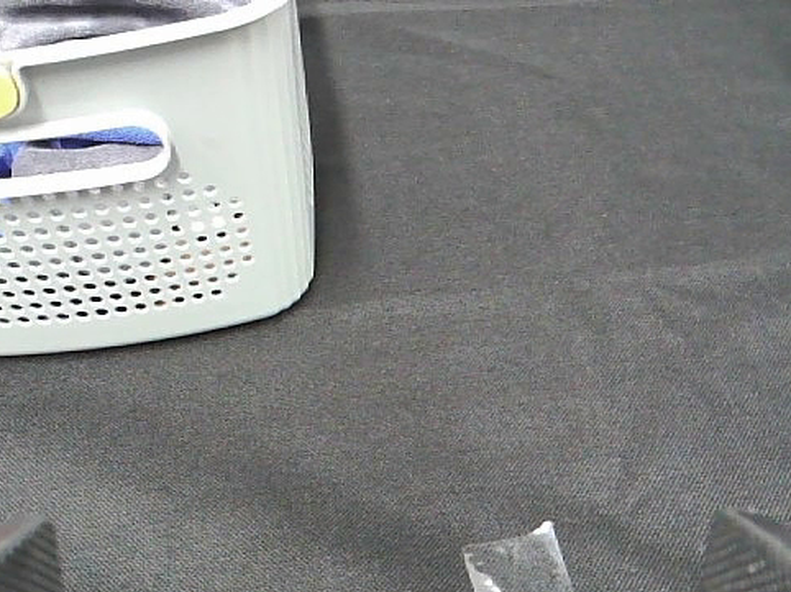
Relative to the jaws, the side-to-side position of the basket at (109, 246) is 13.1 cm left.
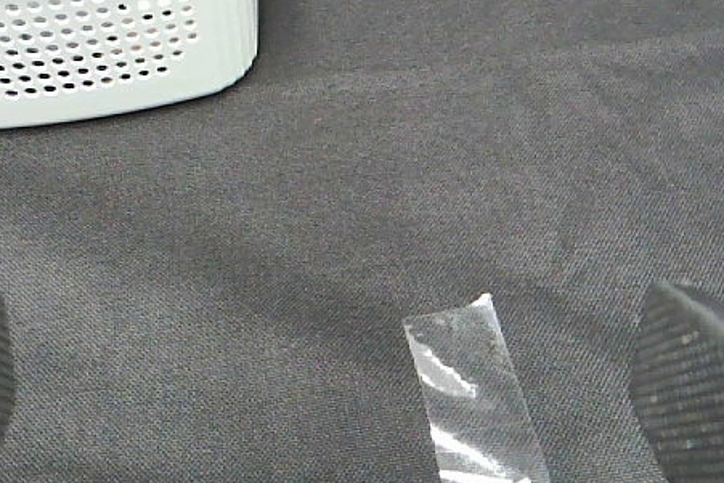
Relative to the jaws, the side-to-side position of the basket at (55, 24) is 13.1 cm left.
